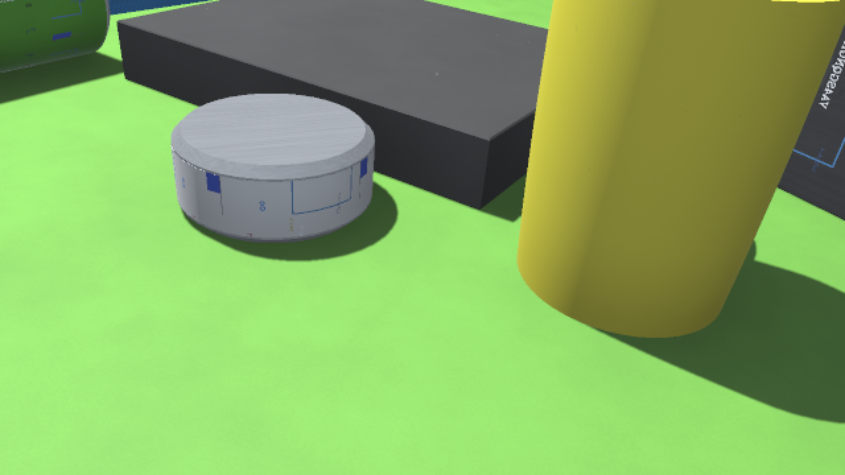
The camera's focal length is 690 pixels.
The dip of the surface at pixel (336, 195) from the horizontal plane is 90 deg.
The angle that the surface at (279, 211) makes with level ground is 90 deg.
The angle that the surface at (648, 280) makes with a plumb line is 3 deg.
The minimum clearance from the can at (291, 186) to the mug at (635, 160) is 7 centimetres.
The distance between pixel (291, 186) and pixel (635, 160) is 13 centimetres.
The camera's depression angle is 31 deg.
